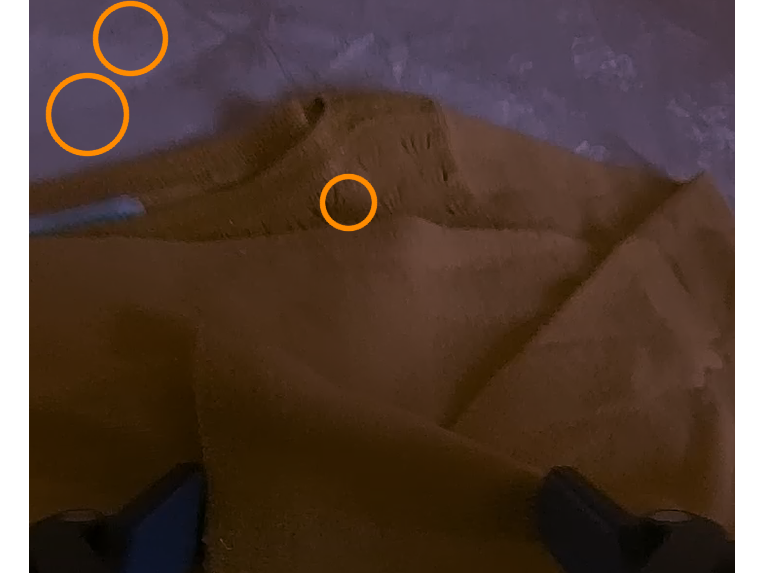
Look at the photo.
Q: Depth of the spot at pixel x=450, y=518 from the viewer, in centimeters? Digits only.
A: 13.4
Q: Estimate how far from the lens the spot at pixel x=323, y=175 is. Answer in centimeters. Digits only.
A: 20.8
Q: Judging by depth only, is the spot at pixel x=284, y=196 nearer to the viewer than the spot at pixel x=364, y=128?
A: yes
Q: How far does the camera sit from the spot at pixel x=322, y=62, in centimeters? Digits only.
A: 25.4
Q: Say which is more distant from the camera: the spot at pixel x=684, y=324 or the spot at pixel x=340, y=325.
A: spot at pixel x=684, y=324
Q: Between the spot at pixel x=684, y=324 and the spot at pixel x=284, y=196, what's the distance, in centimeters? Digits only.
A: 13.5
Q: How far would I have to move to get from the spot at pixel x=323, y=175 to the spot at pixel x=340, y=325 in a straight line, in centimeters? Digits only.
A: 5.3
